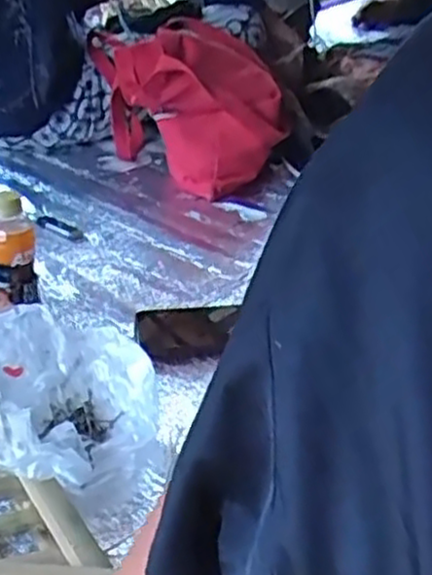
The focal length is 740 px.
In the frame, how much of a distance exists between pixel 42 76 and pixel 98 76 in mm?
93

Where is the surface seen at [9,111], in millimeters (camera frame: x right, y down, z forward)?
(-346, -294, 1258)

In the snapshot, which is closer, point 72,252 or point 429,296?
point 429,296

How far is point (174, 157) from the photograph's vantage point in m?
1.15

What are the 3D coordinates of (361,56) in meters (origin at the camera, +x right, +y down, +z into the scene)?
(0.269, -0.425, 1.410)

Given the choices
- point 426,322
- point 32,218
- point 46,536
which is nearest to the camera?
point 426,322

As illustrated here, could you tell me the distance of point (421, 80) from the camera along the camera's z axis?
0.788 feet

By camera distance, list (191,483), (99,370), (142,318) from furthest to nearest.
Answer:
(142,318) → (99,370) → (191,483)

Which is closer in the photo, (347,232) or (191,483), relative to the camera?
(347,232)

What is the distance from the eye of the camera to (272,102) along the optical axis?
113.1 centimetres

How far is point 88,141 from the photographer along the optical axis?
51.89 inches

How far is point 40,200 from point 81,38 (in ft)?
1.29

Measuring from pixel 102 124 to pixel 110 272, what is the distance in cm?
47.3

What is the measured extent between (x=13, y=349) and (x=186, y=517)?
17.86 inches

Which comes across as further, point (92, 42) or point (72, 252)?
point (92, 42)

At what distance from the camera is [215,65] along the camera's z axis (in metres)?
1.12

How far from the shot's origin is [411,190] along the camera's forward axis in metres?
0.22

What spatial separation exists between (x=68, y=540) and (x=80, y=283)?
1.356 feet

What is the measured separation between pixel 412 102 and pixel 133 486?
45.3cm

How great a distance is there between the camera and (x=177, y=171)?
1157 mm

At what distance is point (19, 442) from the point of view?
58.0 cm

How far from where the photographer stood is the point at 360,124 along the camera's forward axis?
24.5 cm

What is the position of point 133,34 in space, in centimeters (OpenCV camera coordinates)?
(-13.8, -42.3, 127.2)
